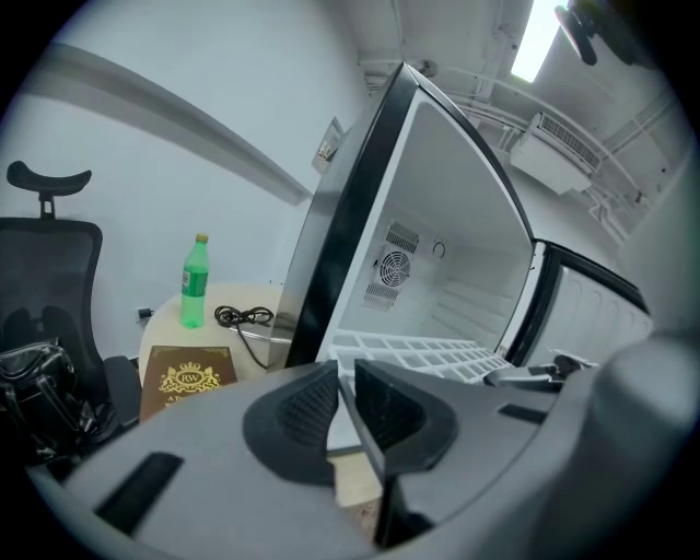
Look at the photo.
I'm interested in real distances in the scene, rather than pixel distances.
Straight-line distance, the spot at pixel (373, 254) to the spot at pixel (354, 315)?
14.4 cm
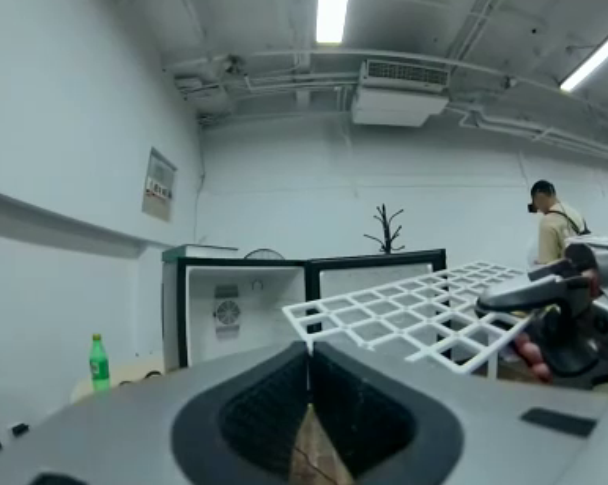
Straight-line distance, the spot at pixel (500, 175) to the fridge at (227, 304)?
343.5 cm
